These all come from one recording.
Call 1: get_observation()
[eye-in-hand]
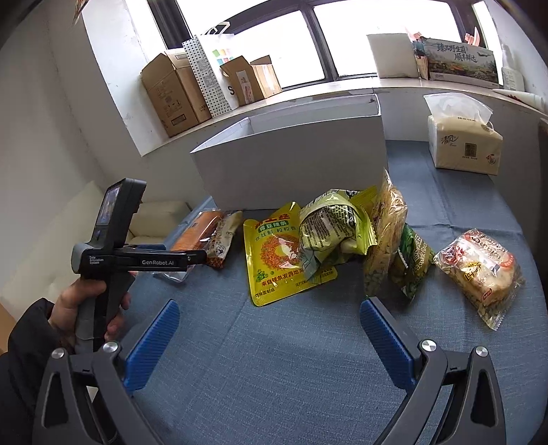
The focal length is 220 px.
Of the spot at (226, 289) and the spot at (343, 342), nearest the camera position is the spot at (343, 342).
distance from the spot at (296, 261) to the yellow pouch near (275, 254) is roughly 25 mm
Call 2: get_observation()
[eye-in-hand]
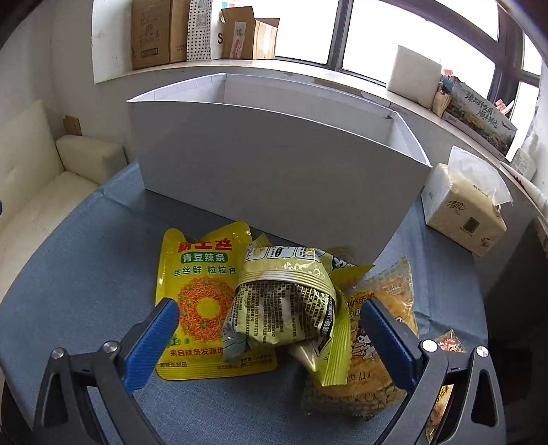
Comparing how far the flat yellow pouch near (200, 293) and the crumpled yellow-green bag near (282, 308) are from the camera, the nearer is the crumpled yellow-green bag.
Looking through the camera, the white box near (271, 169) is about 168 mm away.
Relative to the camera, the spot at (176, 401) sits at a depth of 100 mm.
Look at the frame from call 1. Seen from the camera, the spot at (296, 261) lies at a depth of 222 mm.
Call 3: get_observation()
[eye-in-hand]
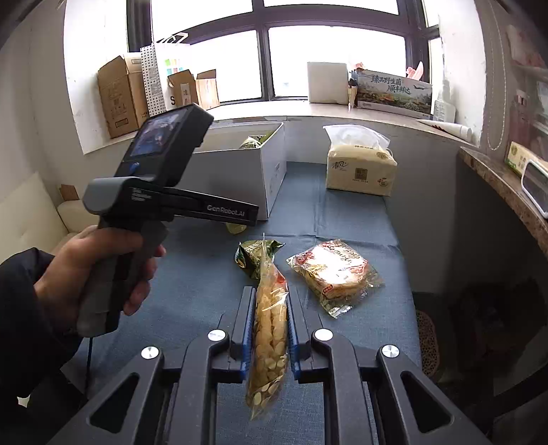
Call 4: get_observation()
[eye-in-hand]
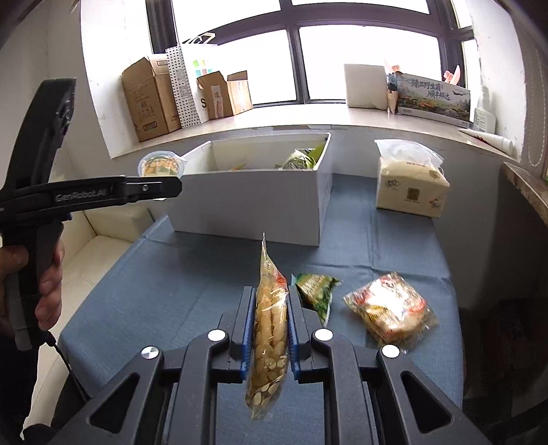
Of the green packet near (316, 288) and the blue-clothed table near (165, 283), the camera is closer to the green packet.
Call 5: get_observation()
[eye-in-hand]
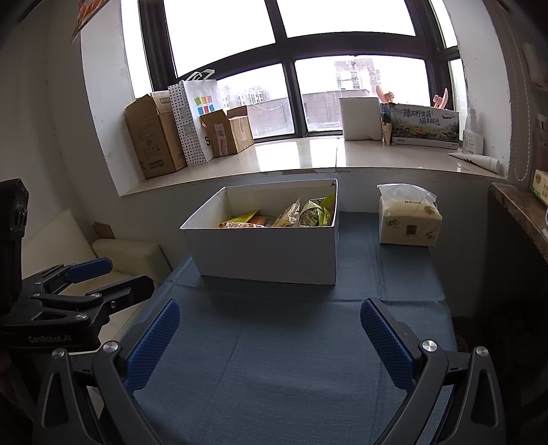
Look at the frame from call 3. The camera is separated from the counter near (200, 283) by 256 mm.
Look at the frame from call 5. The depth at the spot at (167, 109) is 790 mm.
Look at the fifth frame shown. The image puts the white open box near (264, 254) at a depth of 367 mm.
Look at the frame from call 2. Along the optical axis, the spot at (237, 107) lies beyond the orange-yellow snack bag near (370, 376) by 58 mm.
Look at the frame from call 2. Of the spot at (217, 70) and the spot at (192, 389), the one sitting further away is the spot at (217, 70).
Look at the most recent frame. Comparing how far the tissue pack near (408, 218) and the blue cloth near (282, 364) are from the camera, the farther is the tissue pack.
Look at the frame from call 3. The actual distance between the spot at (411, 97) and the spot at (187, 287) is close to 896 mm.
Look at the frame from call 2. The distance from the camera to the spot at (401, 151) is 196 mm.
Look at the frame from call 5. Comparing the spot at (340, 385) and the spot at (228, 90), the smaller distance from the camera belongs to the spot at (340, 385).
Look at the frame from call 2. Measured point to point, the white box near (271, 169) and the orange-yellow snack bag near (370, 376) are 155 mm apart.
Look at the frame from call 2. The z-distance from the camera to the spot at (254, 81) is 303 mm.
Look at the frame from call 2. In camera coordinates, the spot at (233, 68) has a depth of 354 mm.
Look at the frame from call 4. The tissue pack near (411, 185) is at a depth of 323 mm.
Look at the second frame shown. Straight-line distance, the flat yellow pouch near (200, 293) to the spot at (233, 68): 418 mm.
